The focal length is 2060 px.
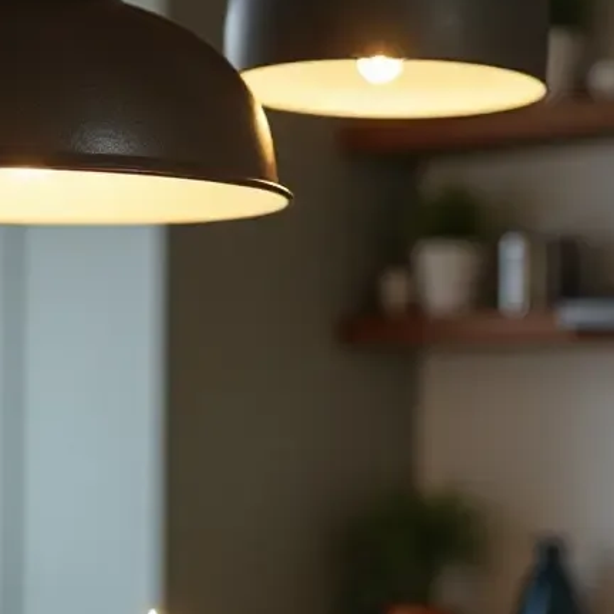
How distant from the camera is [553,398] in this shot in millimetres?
5003

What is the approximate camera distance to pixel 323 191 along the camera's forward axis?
496cm

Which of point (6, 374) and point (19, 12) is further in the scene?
point (6, 374)

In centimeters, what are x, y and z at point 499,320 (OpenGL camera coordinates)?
(44, -3, -472)

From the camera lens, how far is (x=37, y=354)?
15.7 feet

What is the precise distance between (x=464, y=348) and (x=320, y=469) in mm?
514

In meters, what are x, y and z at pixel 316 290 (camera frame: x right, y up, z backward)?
(0.02, 0.04, -4.94)

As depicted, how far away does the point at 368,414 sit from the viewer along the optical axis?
510 cm

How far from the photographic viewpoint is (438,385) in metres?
5.24

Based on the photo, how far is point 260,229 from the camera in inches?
188

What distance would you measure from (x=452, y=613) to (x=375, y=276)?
87cm

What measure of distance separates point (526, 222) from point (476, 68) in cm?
292

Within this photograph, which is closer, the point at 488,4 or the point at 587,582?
the point at 488,4

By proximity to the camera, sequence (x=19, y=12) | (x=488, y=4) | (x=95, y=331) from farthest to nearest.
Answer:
(x=95, y=331), (x=488, y=4), (x=19, y=12)

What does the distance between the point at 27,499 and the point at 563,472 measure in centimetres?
128

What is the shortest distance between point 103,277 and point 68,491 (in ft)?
1.63

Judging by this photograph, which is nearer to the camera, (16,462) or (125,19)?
(125,19)

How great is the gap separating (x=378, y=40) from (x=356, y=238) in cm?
310

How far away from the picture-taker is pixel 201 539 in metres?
4.59

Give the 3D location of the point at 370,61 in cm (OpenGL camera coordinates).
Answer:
(6, 24, -205)

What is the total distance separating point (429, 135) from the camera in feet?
16.2

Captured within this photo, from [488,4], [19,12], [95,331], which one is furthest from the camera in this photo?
[95,331]

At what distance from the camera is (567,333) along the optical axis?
4.60 meters
